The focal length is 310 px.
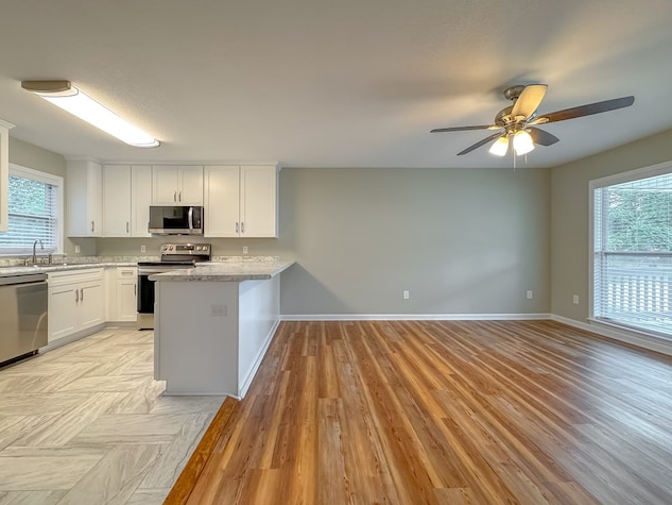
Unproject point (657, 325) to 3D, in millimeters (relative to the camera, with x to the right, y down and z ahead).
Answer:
(3699, 841, 3560)

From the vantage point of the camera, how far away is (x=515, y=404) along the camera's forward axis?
7.51ft

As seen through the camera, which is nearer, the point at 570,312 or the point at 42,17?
the point at 42,17

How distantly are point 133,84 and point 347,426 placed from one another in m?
2.95

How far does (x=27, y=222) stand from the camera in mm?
3896

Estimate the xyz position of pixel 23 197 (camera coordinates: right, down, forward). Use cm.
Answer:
(-390, -69, 386)

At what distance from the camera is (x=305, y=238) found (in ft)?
16.5

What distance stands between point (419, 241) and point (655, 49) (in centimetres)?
337

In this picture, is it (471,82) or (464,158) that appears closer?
(471,82)

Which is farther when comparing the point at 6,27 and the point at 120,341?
the point at 120,341

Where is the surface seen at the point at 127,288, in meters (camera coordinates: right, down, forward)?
(-2.95, 0.51, 4.39)

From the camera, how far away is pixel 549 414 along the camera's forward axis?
2157mm

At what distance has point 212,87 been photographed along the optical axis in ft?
7.97

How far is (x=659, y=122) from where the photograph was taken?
10.5 feet

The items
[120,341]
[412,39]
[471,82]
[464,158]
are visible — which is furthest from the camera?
[464,158]

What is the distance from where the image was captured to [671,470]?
1.61 metres

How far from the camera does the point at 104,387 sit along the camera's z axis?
8.26ft

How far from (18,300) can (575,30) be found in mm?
4952

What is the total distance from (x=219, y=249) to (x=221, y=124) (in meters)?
2.31

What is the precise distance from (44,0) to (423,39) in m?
2.05

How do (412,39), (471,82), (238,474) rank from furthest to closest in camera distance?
1. (471,82)
2. (412,39)
3. (238,474)

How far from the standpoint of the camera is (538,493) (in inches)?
57.5

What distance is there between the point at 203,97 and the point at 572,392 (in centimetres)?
385
